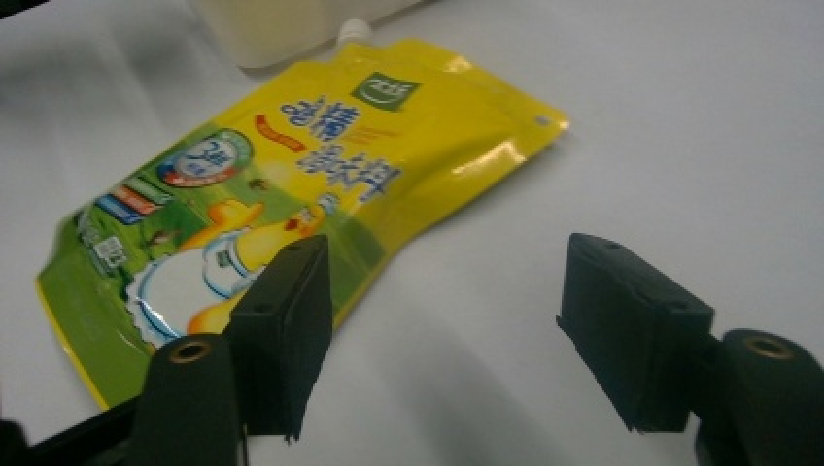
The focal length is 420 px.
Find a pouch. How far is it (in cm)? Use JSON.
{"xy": [292, 183], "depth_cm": 17.5}
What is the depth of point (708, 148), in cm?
18.0
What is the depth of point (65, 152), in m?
0.235
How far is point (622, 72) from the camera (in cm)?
21.6
